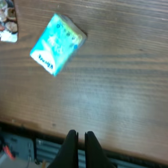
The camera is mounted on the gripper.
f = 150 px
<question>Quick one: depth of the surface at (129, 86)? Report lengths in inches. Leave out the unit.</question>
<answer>9.4</answer>
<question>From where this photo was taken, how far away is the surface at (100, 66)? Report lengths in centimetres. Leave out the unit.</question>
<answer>23.7</answer>
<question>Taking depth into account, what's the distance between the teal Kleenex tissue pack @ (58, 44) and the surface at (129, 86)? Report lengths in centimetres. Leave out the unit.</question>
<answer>12.6</answer>
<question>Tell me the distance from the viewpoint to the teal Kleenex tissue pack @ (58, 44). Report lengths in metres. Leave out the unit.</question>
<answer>0.207</answer>
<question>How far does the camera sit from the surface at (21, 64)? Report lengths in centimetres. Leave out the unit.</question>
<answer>26.9</answer>
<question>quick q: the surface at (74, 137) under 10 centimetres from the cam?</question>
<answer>yes</answer>
